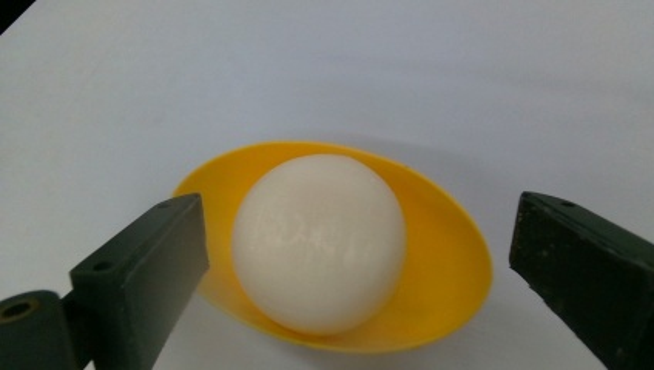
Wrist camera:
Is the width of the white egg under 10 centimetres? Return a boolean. True
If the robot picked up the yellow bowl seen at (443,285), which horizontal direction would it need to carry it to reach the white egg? left
